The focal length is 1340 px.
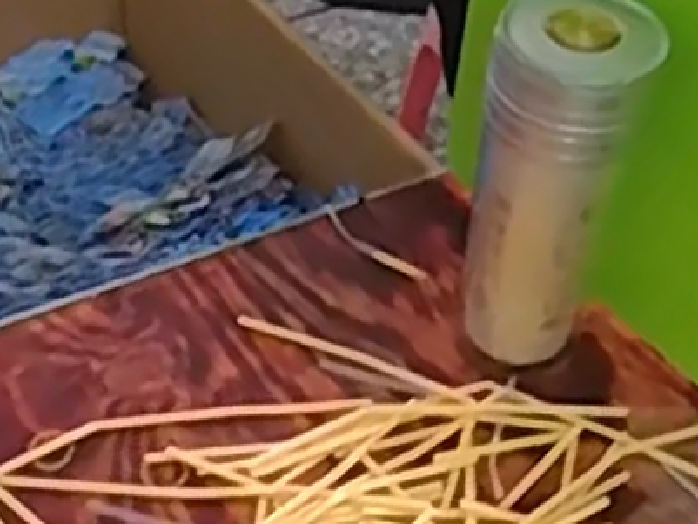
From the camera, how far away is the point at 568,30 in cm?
54.9

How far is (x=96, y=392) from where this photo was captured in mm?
635

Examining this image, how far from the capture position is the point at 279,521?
1.897 ft

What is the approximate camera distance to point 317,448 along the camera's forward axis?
0.608 metres

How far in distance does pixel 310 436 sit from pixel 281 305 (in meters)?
0.094

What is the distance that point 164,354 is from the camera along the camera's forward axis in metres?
0.656

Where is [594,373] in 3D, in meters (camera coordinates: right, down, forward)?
(0.120, 0.055, 0.663)

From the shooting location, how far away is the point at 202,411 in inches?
24.84

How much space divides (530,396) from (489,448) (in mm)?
39

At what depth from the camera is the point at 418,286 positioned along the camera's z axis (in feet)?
2.300

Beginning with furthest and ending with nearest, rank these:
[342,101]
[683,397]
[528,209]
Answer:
[342,101] → [683,397] → [528,209]

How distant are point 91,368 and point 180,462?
0.245 ft

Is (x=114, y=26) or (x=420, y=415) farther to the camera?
(x=114, y=26)

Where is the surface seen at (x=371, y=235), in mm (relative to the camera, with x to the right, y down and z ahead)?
(12, -14, 730)

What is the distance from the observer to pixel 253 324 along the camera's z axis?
67.4cm

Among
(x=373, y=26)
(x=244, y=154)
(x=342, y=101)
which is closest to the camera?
(x=244, y=154)

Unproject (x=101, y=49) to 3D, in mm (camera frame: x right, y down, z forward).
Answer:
(-224, -192, 1214)

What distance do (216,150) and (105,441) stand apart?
0.455 meters

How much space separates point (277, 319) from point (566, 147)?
19.2 cm

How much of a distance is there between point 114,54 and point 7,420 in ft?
2.176

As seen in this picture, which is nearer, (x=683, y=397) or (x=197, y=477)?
(x=197, y=477)

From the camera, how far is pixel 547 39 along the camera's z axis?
21.37 inches

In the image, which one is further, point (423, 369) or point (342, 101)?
point (342, 101)
